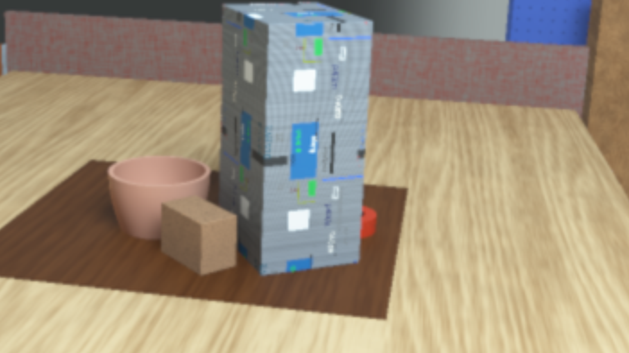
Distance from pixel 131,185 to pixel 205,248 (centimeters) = 12.2 cm
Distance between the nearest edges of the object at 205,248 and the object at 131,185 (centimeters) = 1.2 cm
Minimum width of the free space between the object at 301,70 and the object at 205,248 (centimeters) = 1.6 cm
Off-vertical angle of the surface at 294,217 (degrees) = 0°
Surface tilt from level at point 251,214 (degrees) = 90°
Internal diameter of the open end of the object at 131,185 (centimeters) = 10.2 cm
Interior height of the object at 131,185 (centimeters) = 6.0 cm
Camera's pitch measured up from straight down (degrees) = 72°
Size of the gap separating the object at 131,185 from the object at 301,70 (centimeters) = 1.1 cm
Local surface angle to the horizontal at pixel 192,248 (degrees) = 90°
